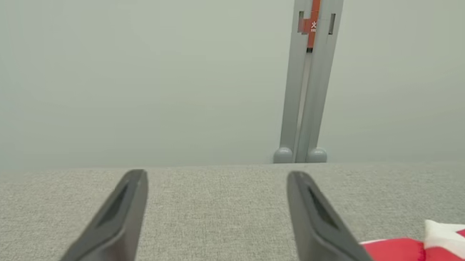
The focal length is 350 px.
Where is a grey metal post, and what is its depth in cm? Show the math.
Position in the image: (313, 61)
Opposite edges: (290, 37), (336, 43)
Apparent span = √((336 − 290)² + (43 − 37)²) = 46 px
True span ≈ 8.2 cm
Depth = focal length × true span / apparent span = 350 × 8.2 / 46 = 62.4 cm
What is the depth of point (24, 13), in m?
0.573
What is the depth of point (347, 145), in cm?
71.2
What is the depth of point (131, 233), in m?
0.084
